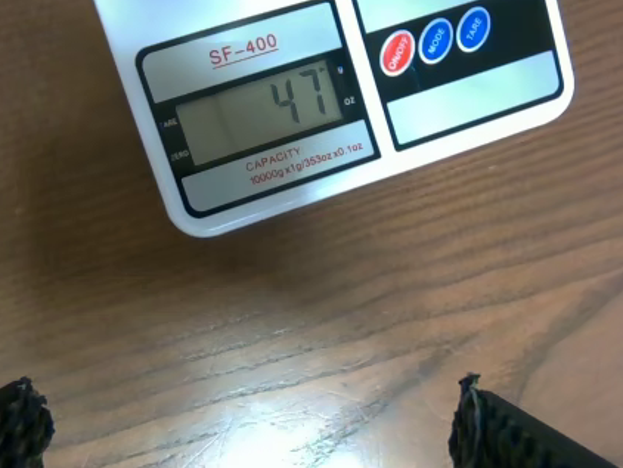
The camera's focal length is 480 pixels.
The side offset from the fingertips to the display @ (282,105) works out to 1 cm to the right.
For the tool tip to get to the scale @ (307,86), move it 2 cm to the right, 5 cm up and 9 cm forward.
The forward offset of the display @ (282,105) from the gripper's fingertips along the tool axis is 9 cm.
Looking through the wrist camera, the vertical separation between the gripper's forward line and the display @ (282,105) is 5 cm up.
